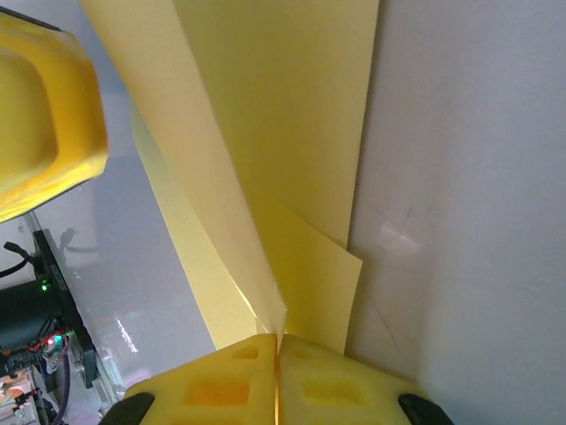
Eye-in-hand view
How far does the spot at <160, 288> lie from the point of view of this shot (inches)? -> 6.5 inches.
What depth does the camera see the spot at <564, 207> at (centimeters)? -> Roughly 4.7 centimeters from the viewpoint.
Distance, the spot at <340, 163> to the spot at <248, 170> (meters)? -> About 0.025 meters apart.
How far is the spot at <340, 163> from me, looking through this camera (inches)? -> That's 2.8 inches.
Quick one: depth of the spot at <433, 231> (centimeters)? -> The camera is 6.1 centimeters from the spot at <433, 231>.
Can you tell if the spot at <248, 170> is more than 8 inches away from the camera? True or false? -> false
